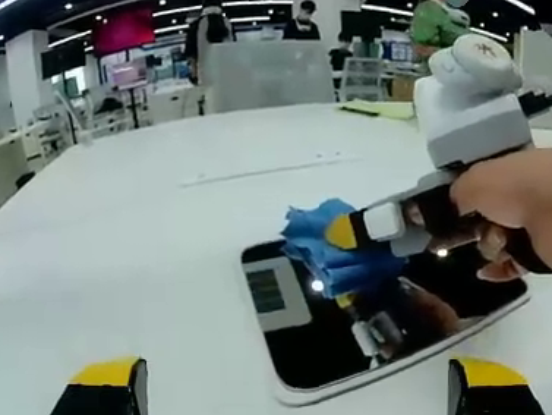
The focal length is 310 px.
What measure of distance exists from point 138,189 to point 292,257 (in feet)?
1.053

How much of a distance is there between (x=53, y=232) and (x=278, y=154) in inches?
16.10

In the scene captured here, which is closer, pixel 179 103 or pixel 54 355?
pixel 54 355

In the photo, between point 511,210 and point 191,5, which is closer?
point 511,210

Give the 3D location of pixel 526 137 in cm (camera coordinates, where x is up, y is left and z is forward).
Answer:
(4.2, -13.7, 12.6)

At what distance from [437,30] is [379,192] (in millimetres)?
1384

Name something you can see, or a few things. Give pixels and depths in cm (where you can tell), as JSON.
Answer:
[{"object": "blue cleaning cloth", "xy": [327, 255], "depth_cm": 24.3}, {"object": "dark rectangular mirror", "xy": [390, 329]}, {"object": "white table", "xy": [157, 233], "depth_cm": 34.8}]

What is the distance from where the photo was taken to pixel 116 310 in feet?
0.775

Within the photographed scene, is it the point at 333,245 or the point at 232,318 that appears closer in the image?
the point at 232,318

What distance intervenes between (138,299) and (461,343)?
10.48 inches

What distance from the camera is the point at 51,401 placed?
0.482 feet

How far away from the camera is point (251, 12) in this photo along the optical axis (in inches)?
211.31

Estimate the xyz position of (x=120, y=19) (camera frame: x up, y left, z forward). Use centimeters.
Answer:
(176.8, 145.7, 224.4)

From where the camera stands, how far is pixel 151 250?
0.318 meters

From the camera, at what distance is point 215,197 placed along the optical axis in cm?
42.3

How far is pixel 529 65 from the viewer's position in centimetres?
71.8

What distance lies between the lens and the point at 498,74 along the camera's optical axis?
0.124 metres

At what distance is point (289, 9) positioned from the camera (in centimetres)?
536.4
